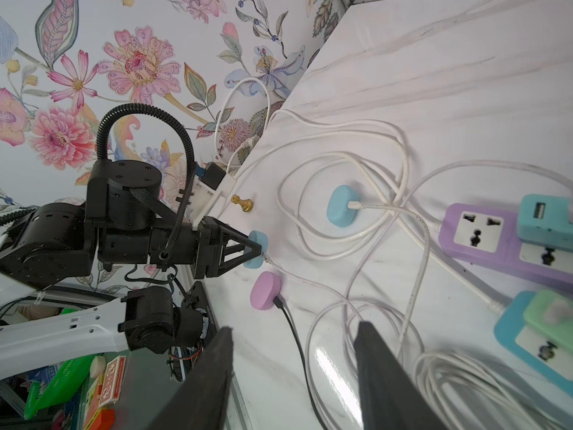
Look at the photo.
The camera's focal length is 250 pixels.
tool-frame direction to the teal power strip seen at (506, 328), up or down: down
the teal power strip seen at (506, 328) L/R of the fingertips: right
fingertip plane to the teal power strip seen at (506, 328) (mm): 79
